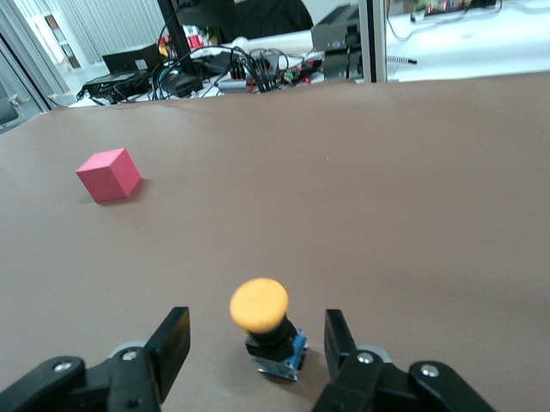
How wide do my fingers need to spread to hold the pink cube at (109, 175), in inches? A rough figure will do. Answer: 3 inches or so.
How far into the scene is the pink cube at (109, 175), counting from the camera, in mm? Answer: Around 501 millimeters.
